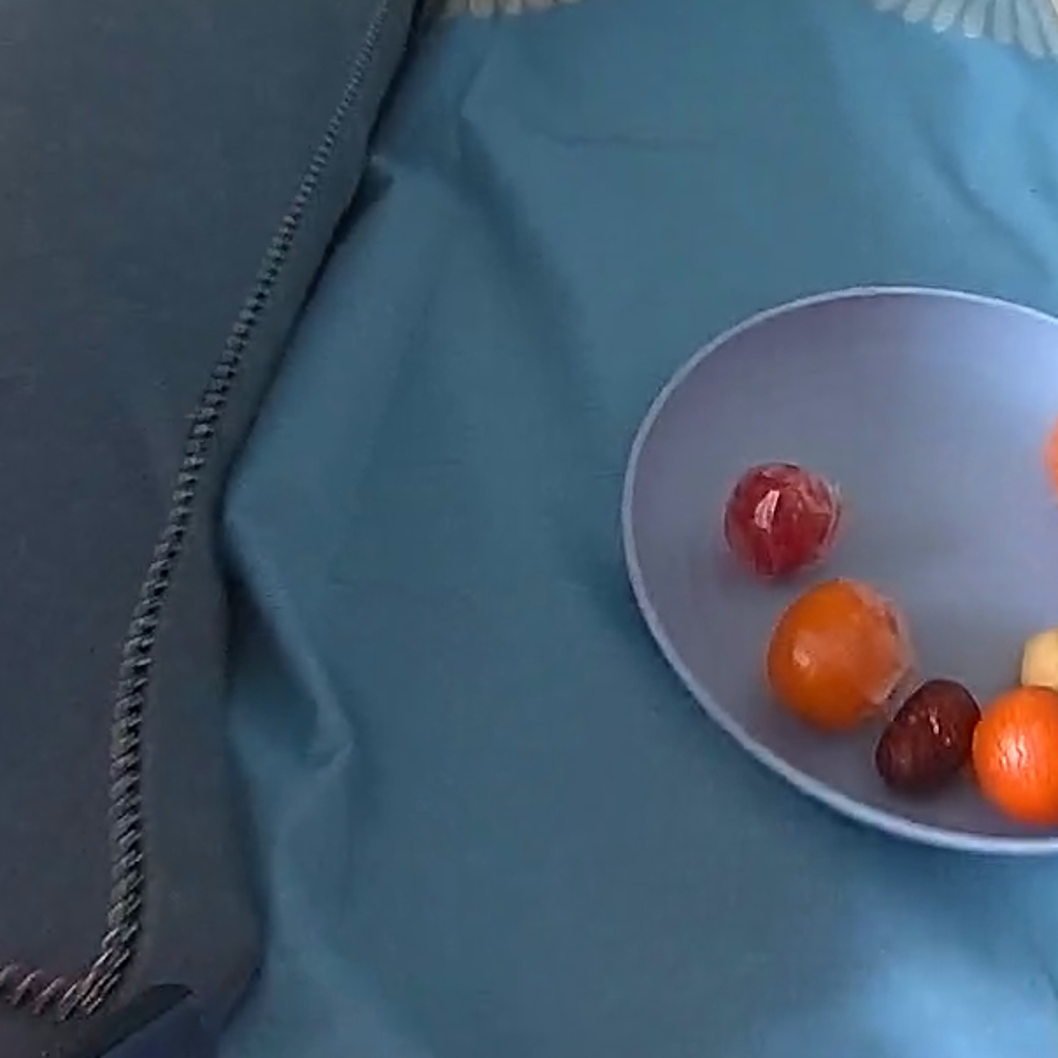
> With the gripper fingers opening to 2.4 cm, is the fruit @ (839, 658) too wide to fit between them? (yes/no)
yes
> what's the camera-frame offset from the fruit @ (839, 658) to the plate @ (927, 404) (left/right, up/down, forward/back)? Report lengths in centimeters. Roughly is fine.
right: 4 cm / up: 8 cm / forward: 8 cm
